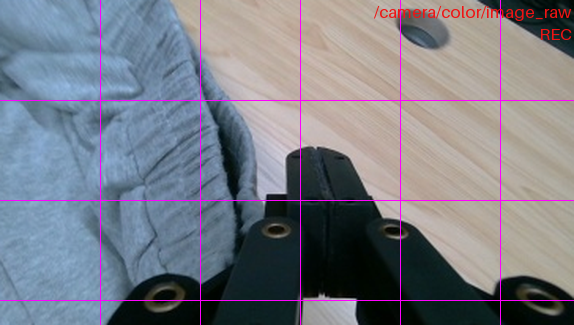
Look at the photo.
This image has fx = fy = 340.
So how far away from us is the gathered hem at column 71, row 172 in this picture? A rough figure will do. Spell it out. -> eighteen centimetres
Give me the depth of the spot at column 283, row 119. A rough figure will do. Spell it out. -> twenty-three centimetres
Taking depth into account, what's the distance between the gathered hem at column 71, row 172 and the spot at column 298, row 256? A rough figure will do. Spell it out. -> seventeen centimetres
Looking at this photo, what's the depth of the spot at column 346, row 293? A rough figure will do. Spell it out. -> eight centimetres
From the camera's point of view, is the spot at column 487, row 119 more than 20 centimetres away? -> yes
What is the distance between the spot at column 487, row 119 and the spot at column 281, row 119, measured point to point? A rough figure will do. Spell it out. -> sixteen centimetres
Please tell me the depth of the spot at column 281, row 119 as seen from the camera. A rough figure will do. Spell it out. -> twenty-three centimetres
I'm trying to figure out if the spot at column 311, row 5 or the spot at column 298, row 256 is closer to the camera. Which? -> the spot at column 298, row 256
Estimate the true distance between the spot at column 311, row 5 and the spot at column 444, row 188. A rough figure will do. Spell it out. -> eighteen centimetres
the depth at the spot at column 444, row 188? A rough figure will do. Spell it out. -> twenty-three centimetres
